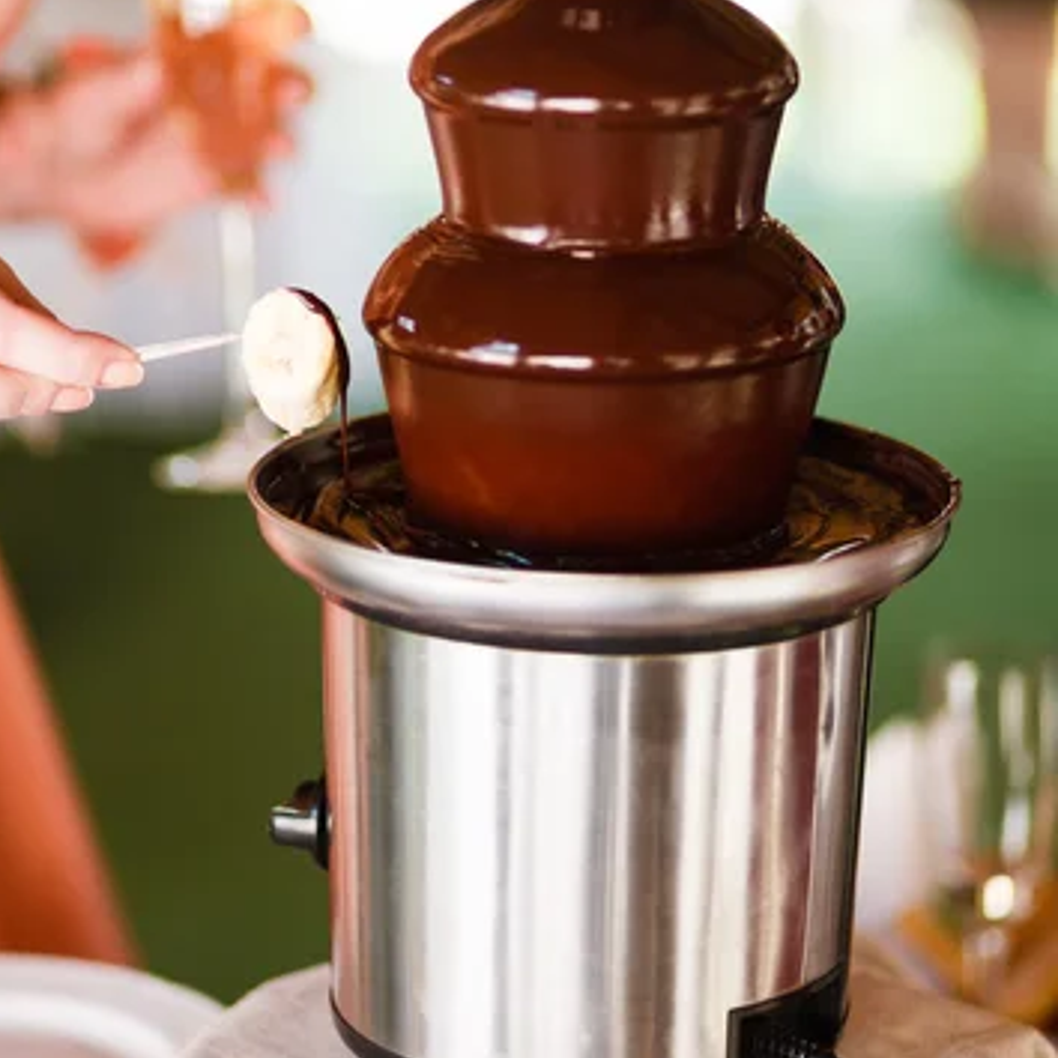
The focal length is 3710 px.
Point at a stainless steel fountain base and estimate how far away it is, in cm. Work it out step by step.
Location: (590, 808)
Edges: (333, 993), (954, 503)
Span in the image = sqrt((954 - 333)^2 + (993 - 503)^2) = 791 px
True span ≈ 20.9 cm
Distance = focal length * true span / span in the image = 3710 * 20.9 / 791 = 98.0 cm
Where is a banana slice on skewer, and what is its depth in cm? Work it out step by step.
Location: (294, 360)
Edges: (282, 291), (306, 425)
Span in the image = sqrt((306 - 282)^2 + (425 - 291)^2) = 136 px
True span ≈ 3.8 cm
Distance = focal length * true span / span in the image = 3710 * 3.8 / 136 = 103.7 cm
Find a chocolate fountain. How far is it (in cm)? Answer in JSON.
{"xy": [599, 548], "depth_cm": 98.8}
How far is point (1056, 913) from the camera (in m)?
1.496
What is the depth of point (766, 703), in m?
0.973
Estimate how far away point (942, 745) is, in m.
1.428
